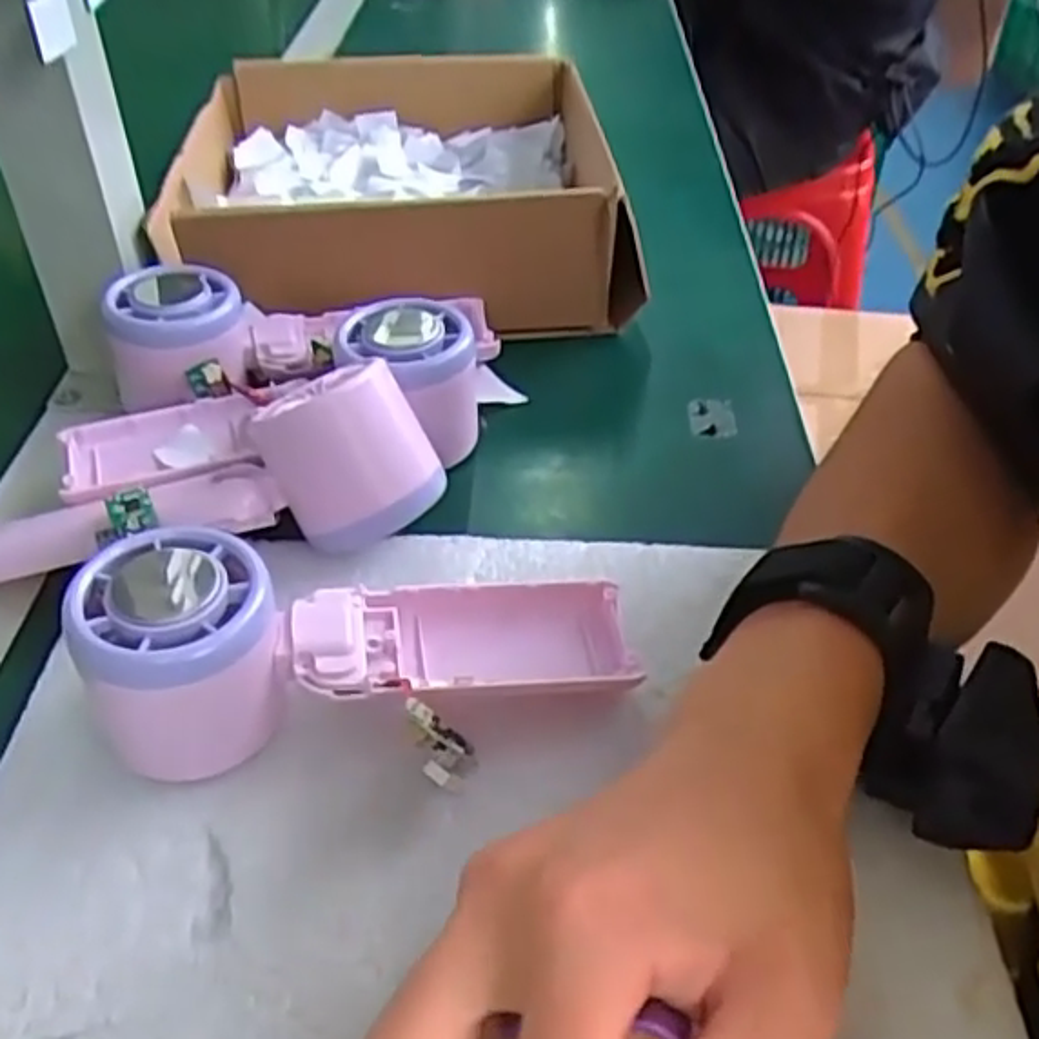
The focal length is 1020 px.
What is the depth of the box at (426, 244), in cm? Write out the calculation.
Edge pixels: (145, 214), (634, 218)
Real span: about 26.7 cm
Apparent span = sqrt((634 - 145)^2 + (218 - 214)^2) = 489 px
Depth = focal length * real span / apparent span = 1020 * 26.7 / 489 = 55.7 cm
